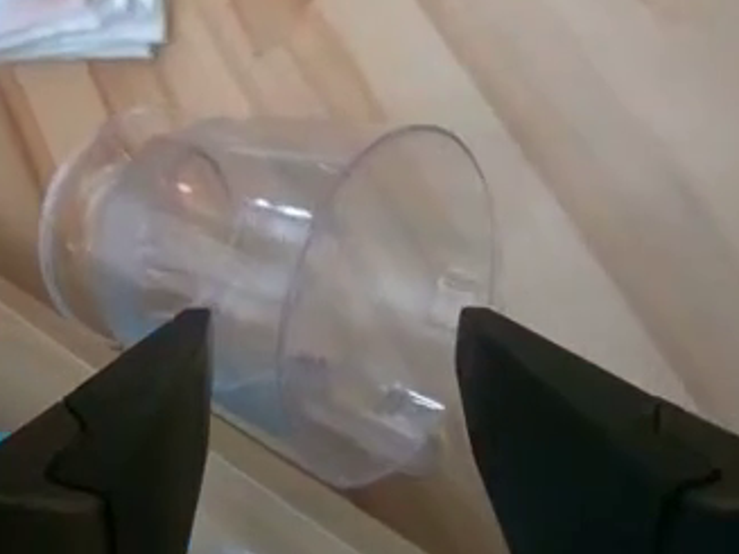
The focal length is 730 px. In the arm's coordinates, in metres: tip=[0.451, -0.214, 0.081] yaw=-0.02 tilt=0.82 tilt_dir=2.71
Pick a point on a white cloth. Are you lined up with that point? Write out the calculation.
White cloth: pixel (89, 16)
Going straight down, the gripper lands at: (562, 275)
Error right in the picture ~ -0.159 m
Error up in the picture ~ 0.076 m
Picture right, in the arm's axes = (cos(yaw), sin(yaw)) = (cos(-0.02), sin(-0.02)) = (1.000, -0.020)
Picture up, in the arm's axes = (-sin(yaw), cos(yaw)) = (0.020, 1.000)
Move = error right * picture right + error up * picture up = -0.159 * (1.000, -0.020) + 0.076 * (0.020, 1.000) = (-0.157, 0.079) m
New position = tip + move = (0.451, -0.214) + (-0.157, 0.079) = (0.294, -0.135) m
Distance to move = sqrt((-0.157)**2 + 0.079**2) = 0.176 m
Lined up (within 0.02 m)? 0.176 >= 0.02, so no
